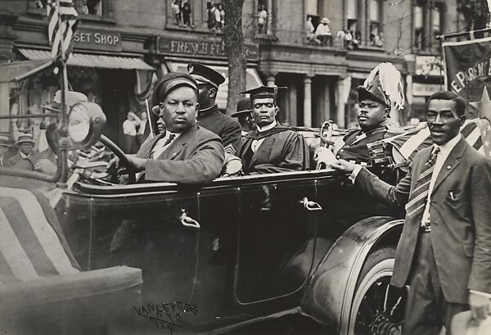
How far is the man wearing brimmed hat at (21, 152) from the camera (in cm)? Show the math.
Opposite edges: (28, 133), (14, 166)
True size: about 16.7 cm
Apparent size = sqrt((28 - 14)^2 + (166 - 133)^2) = 36 px
Focal length: about 570 px
Distance = focal length * true size / apparent size = 570 * 16.7 / 36 = 264.4 cm
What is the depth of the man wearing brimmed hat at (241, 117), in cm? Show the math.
Opposite edges: (240, 99), (245, 136)
True size: about 36.3 cm
Apparent size = sqrt((245 - 240)^2 + (136 - 99)^2) = 37 px
Distance = focal length * true size / apparent size = 570 * 36.3 / 37 = 559.2 cm
